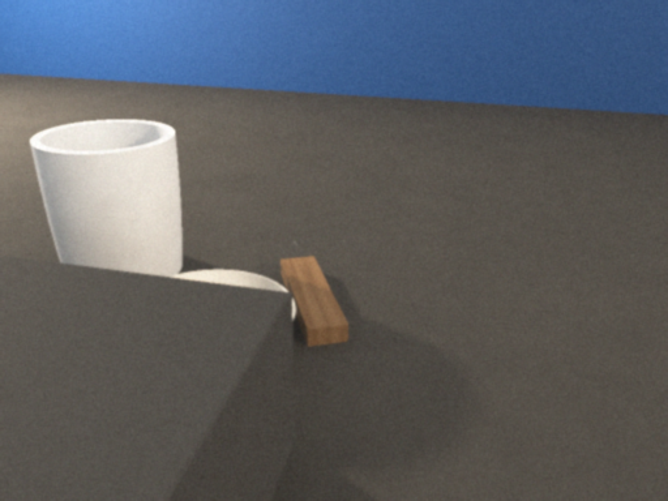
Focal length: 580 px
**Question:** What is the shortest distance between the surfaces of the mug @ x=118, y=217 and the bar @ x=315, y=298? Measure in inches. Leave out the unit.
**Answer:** 2.6

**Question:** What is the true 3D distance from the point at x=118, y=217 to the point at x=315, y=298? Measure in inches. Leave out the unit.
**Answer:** 4.8

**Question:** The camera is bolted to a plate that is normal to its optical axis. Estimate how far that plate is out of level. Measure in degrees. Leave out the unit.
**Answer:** 65

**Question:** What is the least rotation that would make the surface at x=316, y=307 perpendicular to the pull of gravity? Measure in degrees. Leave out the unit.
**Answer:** 0

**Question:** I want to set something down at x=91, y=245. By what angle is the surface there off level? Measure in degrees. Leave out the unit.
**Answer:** 87

